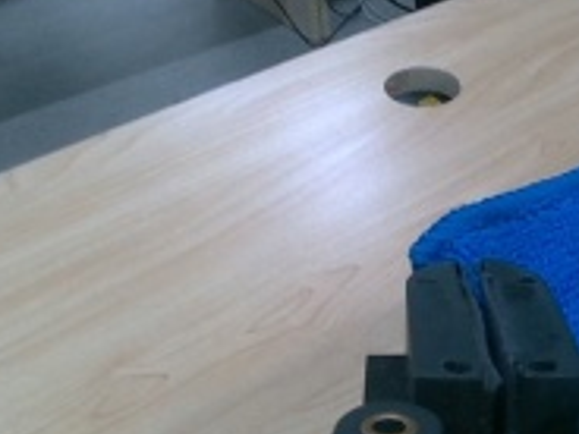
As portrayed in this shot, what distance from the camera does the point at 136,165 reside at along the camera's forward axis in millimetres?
407

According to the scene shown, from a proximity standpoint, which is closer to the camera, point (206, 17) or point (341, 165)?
point (341, 165)

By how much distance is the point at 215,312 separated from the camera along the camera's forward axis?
31.3cm

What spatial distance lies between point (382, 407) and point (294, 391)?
20.9 cm

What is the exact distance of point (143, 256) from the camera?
1.142 feet

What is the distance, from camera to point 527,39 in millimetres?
480

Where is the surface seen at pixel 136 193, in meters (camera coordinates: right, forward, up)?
(-0.080, 0.387, 0.012)

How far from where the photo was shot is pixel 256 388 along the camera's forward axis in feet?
0.91

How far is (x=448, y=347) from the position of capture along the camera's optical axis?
8.0 cm

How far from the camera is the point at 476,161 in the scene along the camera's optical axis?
0.38 m

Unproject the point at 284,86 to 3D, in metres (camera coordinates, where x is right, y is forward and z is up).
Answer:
(-0.001, 0.459, 0.084)

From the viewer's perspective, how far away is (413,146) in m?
0.39

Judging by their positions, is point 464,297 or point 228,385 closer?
point 464,297

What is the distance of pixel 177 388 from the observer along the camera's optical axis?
284 mm

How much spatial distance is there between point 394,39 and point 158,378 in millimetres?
311

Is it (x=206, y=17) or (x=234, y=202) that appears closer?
(x=234, y=202)

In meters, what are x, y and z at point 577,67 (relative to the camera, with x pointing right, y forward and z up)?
(0.194, 0.447, 0.102)

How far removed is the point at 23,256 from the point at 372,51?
10.35 inches

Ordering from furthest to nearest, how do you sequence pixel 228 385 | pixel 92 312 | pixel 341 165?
pixel 341 165, pixel 92 312, pixel 228 385

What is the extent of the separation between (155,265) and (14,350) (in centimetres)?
7.1

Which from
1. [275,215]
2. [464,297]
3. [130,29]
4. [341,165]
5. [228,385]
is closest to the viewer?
[464,297]

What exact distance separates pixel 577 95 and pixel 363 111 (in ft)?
0.45

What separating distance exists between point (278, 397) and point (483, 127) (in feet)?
0.71
